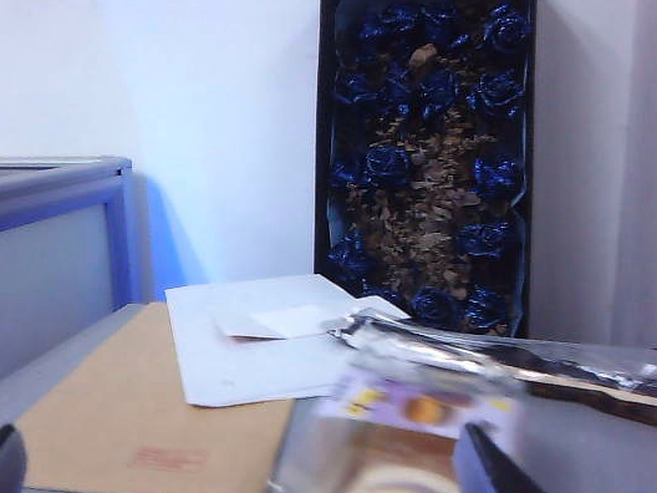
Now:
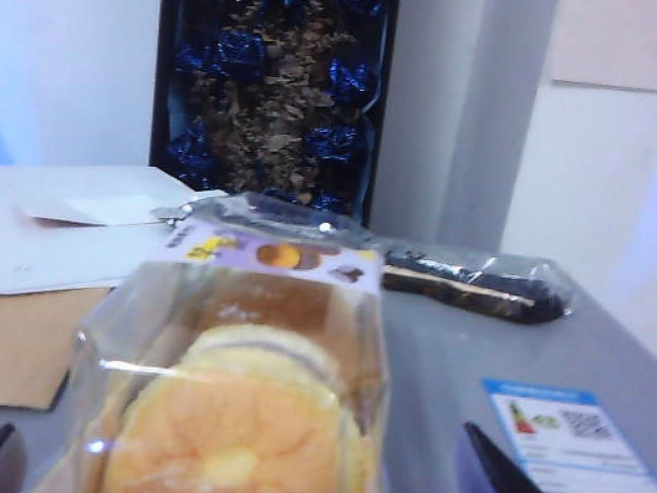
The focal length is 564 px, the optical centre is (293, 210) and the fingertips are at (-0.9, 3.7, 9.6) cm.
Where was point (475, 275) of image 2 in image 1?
[633, 383]
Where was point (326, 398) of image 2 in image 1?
out of view
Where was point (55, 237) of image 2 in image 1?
[248, 352]
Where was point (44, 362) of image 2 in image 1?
[251, 468]
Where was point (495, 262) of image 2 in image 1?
[654, 367]
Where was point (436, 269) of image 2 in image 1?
[593, 376]
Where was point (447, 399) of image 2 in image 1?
out of view
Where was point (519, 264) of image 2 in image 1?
out of view
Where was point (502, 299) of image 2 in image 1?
out of view
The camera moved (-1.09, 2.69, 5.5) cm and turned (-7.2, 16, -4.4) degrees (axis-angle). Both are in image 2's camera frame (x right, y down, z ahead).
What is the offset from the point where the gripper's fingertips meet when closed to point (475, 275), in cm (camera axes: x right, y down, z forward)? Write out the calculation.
In image 1: (633, 383)
Lens distortion: small
Corrected for the turn = (633, 383) rotated by (7.2, -16, 4.4) degrees = (429, 310)
Parallax in x = 429 - 475 = -46 px
Pixels from centre = 429 - 293 = 136 px
Depth = (focal length · move right - pixels from centre · move ahead) / parallax = (564 · (-1.09) - 136 · 5.5) / (-46) = (-614.76 - 748) / (-46) = -1362.76 / (-46) = 29.6 cm
Right of the camera = (x - centre x) · depth / focal length = (475 - 293) · 29.6 / 564 = 9.6 cm
Down from the camera = (y - centre y) · depth / focal length = (275 - 210) · 29.6 / 564 = 3.4 cm
Offset = (right, down, depth) - fingertips = (9.6, 3.4, 29.6) - (-0.9, 3.7, 9.6) = (10.5, -0.3, 20.0) cm
Would closing now pinch that exact spot? no
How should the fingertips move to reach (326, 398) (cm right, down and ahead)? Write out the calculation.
In image 1: out of view, so can't triangulate
Depth ≈ 12.5 cm
Right of the camera = (x - centre x) · depth / focal length = (326 - 293) · 12.5 / 564 = 0.7 cm
Down from the camera = (y - centre y) · depth / focal length = (398 - 210) · 12.5 / 564 = 4.2 cm
Offset = (right, down, depth) - fingertips = (0.7, 4.2, 12.5) - (-0.9, 3.7, 9.6) = (1.6, 0.5, 2.9) cm
Would closing now pinch that exact spot? no
